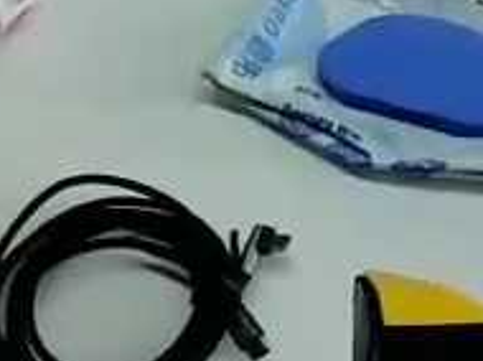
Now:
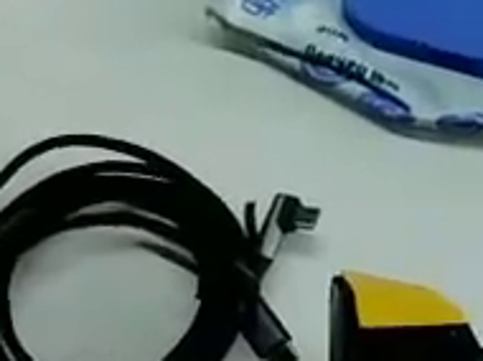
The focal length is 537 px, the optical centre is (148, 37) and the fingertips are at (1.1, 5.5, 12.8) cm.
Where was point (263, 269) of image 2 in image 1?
[244, 282]
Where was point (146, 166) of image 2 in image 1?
[148, 200]
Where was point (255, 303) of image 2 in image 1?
[238, 308]
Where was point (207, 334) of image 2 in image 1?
[199, 334]
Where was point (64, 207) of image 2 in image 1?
[81, 234]
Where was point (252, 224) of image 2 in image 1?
[236, 248]
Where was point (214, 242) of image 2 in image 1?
[205, 262]
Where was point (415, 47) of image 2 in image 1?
[378, 104]
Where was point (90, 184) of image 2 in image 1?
[101, 215]
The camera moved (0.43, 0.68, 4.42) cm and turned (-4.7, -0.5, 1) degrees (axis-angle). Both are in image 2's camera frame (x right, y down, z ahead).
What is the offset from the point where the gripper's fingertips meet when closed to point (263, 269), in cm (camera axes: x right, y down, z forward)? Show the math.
Match in image 1: (244, 282)
Lens distortion: too large to triangulate
Depth by eye ≈ 15.1 cm
Right of the camera ≈ 3.5 cm
Down from the camera ≈ 7.1 cm
Offset = (right, down, depth) - fingertips = (3.5, 7.1, 15.1) - (1.1, 5.5, 12.8) = (2.4, 1.6, 2.3) cm
Is that point where the fingertips would close? no
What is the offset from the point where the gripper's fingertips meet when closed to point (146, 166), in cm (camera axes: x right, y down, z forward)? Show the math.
Match in image 1: (148, 200)
Lens distortion: too large to triangulate
Depth by eye ≈ 19.2 cm
Right of the camera = (x - centre x) · depth / focal length = (146 - 148) · 19.2 / 537 = -0.1 cm
Down from the camera = (y - centre y) · depth / focal length = (166 - 37) · 19.2 / 537 = 4.6 cm
Offset = (right, down, depth) - fingertips = (-0.1, 4.6, 19.2) - (1.1, 5.5, 12.8) = (-1.2, -0.9, 6.4) cm
Is that point where the fingertips would close? no
